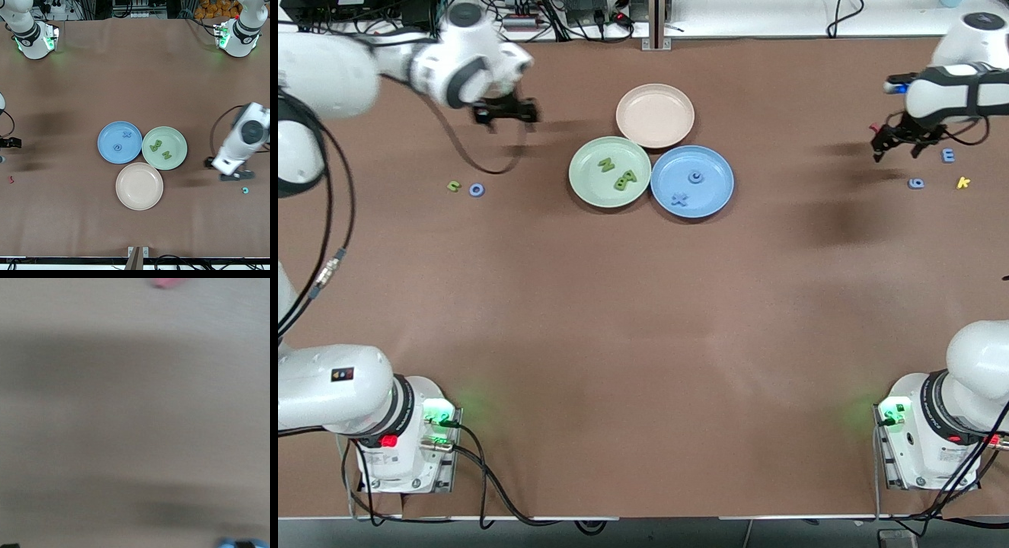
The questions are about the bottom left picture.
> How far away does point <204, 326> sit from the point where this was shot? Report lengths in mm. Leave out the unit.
183
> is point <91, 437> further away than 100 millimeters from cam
yep
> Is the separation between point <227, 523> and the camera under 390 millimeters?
yep
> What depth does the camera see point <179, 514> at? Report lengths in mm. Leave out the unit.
207
